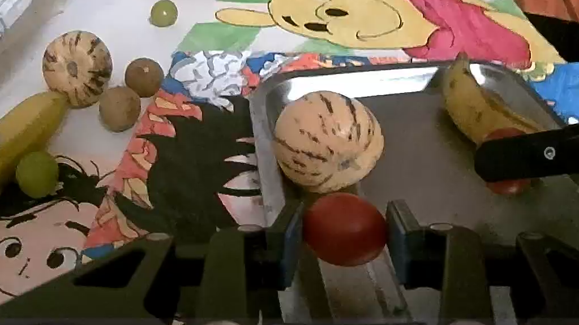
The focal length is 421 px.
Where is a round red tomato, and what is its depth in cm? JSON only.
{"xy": [345, 229], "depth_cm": 13.4}
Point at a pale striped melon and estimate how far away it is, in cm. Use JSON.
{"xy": [327, 140], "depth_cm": 19.7}
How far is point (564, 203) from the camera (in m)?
0.225
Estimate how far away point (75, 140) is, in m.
0.225
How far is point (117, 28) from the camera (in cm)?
35.0
